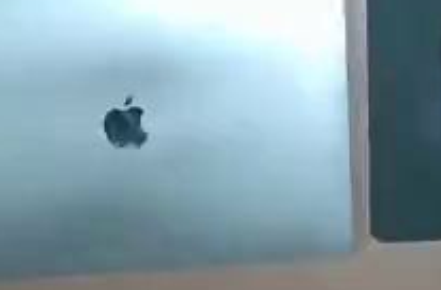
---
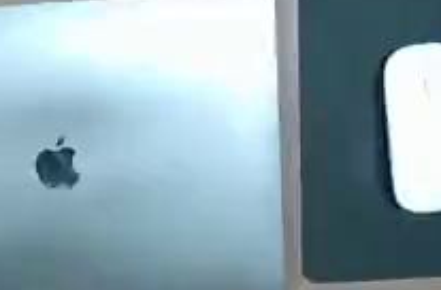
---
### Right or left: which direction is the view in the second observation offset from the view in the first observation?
right

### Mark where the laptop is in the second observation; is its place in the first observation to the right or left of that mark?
right

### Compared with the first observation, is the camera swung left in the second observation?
no

